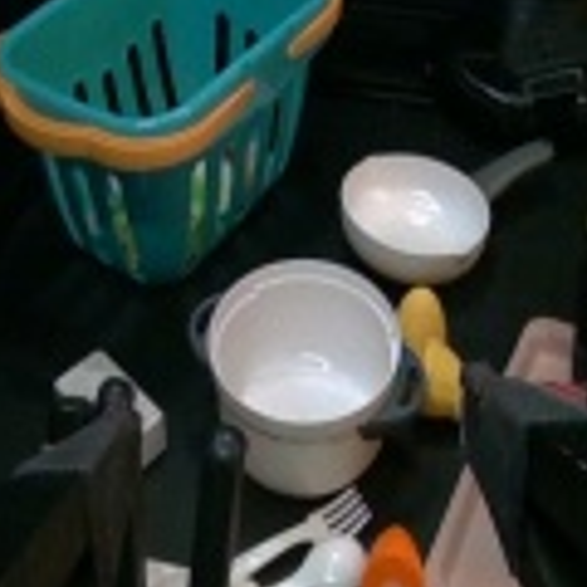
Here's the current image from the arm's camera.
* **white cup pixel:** (310, 354)
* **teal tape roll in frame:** Nope
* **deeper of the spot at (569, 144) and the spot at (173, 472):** spot at (569, 144)
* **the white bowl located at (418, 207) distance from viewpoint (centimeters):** 66
